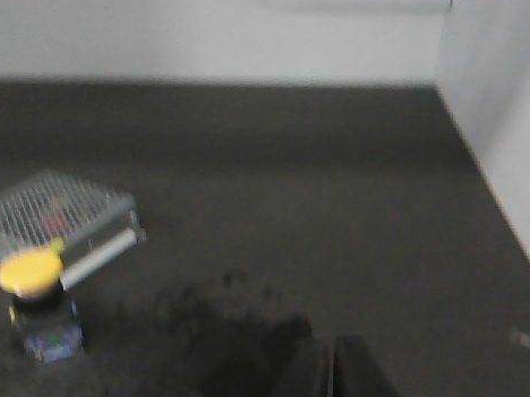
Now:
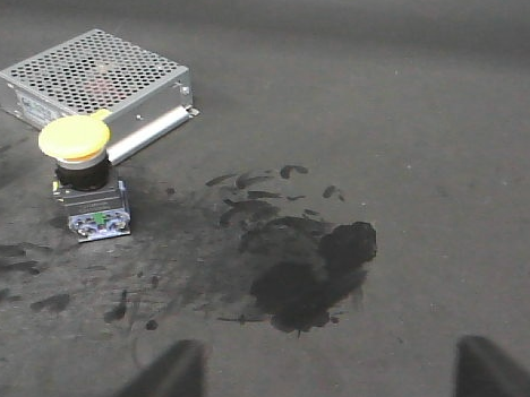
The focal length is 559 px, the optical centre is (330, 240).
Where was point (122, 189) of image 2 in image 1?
[75, 310]
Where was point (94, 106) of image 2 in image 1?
[48, 239]
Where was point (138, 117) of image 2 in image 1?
[90, 245]
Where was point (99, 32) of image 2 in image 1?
[53, 175]
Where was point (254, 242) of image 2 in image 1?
[200, 345]
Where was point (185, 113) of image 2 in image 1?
[133, 237]
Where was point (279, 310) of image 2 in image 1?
out of view
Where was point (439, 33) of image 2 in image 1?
[360, 149]
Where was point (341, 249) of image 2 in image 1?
[280, 343]
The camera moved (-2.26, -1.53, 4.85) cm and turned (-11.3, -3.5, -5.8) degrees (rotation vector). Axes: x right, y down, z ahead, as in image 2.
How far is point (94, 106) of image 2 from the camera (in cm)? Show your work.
Match in image 1: (48, 239)
Lens distortion: small
Without the rotation = (48, 239) rotated by (11.3, 3.5, 5.8) degrees = (90, 102)
Disparity in x = 90 − 94 = -4 px, too small to triangulate
Depth ≈ 41.3 cm
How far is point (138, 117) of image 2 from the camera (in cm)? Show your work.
Match in image 1: (90, 245)
Lens distortion: small
Without the rotation = (90, 245) rotated by (11.3, 3.5, 5.8) degrees = (131, 112)
Disparity in x = 131 − 138 = -7 px, too small to triangulate
Depth ≈ 43.3 cm
